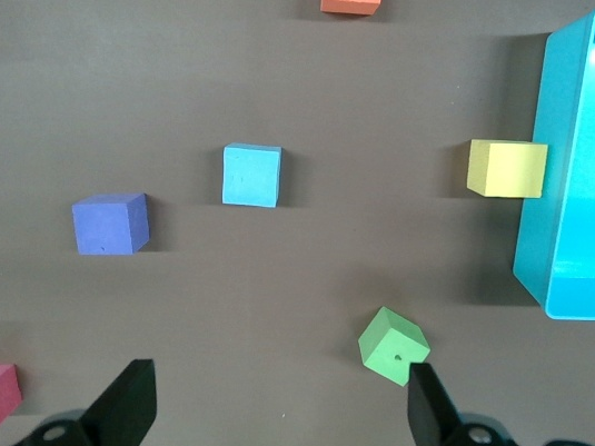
1. Swiping the light-blue block at (250, 166) away from the gripper: right or left, from the camera's view?
Left.
2. Ranking the objects by how close they appear to the image's bottom edge, closest first, does the light-blue block at (250, 166) rank above the resting block at (392, 342)?
No.
3. Treating the picture as a map oriented with south at the top, which is further south: the resting block at (392, 342) or the light-blue block at (250, 166)?
The light-blue block.
4. Starting above the light-blue block at (250, 166), does the gripper need to move left in the image to reach the resting block at (392, 342)?
No.
5. Because of the resting block at (392, 342), which side of the frame is the safe lane, right or left?
Left.
